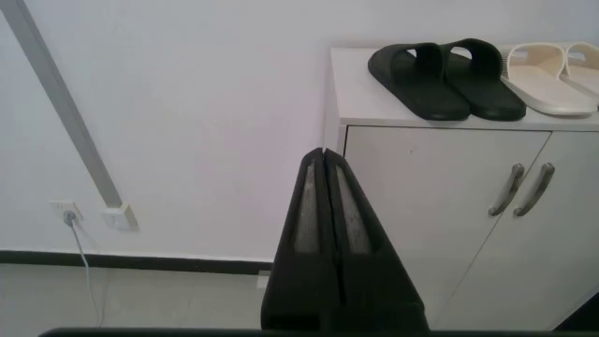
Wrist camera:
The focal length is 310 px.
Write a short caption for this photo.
A robot gripper faces a white cabinet with black and cream slippers on top.
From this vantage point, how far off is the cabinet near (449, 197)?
Roughly 37.9 cm from the viewpoint.
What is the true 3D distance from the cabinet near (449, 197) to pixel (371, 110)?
Straight line: 16.1 cm.
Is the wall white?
Yes, the wall is white.
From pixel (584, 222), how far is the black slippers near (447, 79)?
roughly 28.4 cm
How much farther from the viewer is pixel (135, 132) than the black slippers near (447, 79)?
Close to 24.9 cm.
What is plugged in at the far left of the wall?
It is a white power cord, plugged into a wall outlet.
